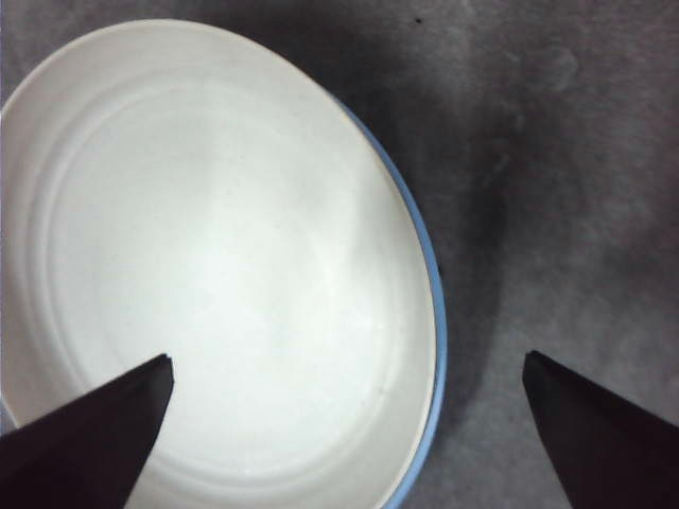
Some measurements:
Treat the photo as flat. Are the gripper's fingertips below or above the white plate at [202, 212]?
below
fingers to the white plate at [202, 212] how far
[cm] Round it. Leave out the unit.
11
